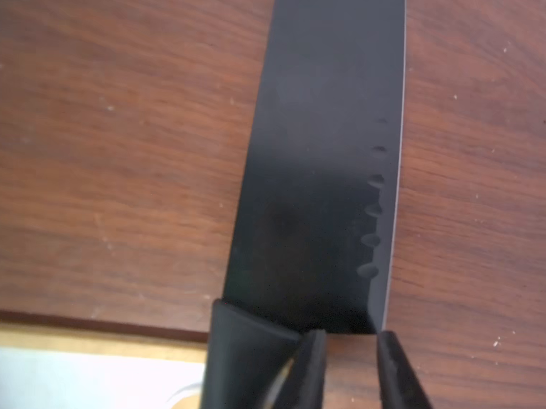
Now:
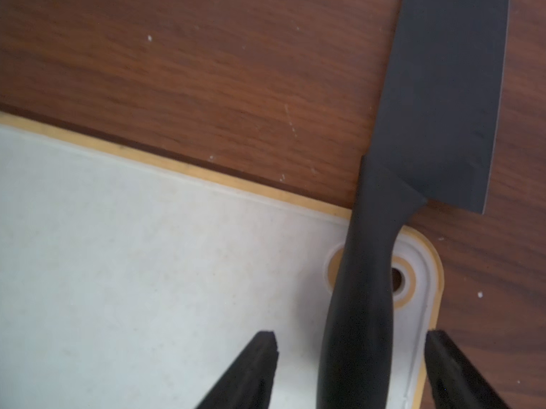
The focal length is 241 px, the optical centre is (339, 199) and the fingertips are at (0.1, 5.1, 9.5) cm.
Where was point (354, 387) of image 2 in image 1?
out of view
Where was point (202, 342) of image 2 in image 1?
out of view
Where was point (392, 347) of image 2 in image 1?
out of view
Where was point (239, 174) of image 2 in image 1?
[27, 319]
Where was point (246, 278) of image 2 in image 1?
out of view
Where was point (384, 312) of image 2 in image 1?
out of view
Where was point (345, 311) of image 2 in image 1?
out of view
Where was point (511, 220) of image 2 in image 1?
[409, 320]
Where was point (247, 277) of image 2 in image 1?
out of view
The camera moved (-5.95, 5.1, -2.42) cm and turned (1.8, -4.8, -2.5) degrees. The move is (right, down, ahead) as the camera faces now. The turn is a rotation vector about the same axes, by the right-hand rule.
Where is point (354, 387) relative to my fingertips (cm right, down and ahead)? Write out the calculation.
Same point in image 1: out of view, so can't triangulate
Depth ≈ 10.2 cm
Right of the camera ≈ 0.6 cm
Down from the camera ≈ 7.4 cm
From the fingertips = (right, down, depth) - fingertips = (0.6, 7.4, 10.2) - (0.1, 5.1, 9.5) = (0.5, 2.3, 0.7) cm
Between the fingers? no
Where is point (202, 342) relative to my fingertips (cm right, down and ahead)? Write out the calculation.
Same point in image 1: out of view, so can't triangulate
Depth ≈ 11.1 cm
Right of the camera ≈ -6.3 cm
Down from the camera ≈ 6.1 cm
From the fingertips = (right, down, depth) - fingertips = (-6.3, 6.1, 11.1) - (0.1, 5.1, 9.5) = (-6.4, 1.0, 1.6) cm
Between the fingers? no
